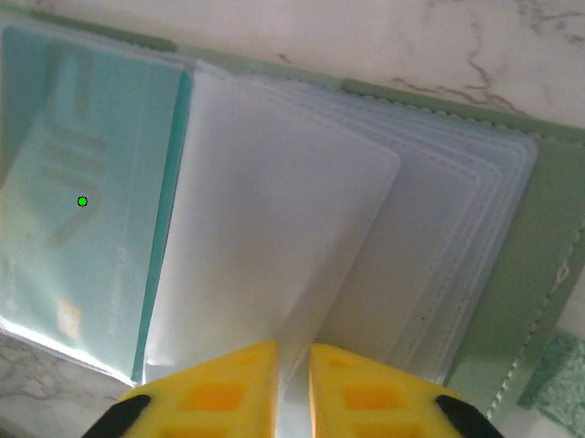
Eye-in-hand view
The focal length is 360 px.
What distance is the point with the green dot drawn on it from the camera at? About 99 millimeters
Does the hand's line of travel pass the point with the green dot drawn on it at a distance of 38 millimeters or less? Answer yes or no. No
